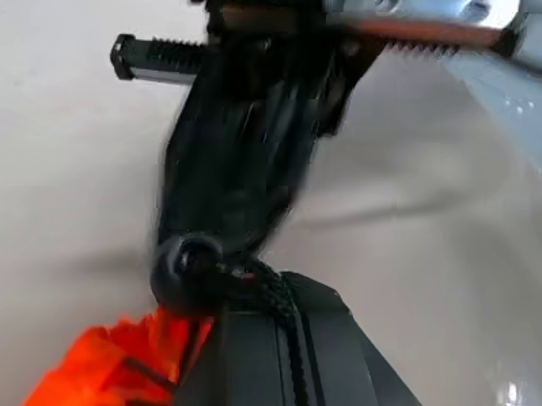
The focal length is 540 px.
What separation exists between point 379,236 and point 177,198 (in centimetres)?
11.5

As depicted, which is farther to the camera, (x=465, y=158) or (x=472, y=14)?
(x=465, y=158)

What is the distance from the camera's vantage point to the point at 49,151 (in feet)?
0.82

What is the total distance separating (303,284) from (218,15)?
0.240 feet

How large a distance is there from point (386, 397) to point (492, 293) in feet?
0.49

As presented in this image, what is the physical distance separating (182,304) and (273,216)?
0.03m

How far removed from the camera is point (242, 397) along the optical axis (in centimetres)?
6.2

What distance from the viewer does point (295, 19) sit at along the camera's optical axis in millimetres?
125

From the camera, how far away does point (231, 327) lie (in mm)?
74

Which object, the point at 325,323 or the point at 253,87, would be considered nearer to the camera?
the point at 325,323

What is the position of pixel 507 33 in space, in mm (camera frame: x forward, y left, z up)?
(118, -48, 35)

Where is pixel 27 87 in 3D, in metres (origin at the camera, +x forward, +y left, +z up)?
(0.291, 0.135, 0.064)

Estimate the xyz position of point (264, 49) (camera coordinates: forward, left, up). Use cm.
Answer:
(13.3, 0.2, 3.7)

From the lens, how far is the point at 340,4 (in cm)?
12.4

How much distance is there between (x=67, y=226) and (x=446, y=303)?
151 mm

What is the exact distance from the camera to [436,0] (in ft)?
0.40

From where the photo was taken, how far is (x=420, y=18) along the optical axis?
0.12 meters

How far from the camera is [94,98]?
0.925 ft

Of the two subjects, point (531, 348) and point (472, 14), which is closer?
point (472, 14)

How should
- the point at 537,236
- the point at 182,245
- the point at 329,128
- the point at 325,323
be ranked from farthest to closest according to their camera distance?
the point at 537,236, the point at 329,128, the point at 182,245, the point at 325,323

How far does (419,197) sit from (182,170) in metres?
0.14

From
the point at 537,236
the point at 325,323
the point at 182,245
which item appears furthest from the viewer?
the point at 537,236

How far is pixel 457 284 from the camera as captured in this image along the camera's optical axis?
201 mm
